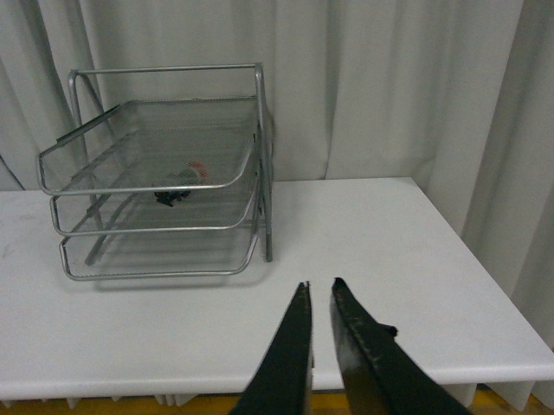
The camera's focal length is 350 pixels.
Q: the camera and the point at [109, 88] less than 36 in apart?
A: Yes
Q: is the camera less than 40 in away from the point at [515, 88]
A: Yes
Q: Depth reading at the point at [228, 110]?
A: About 25.4 in
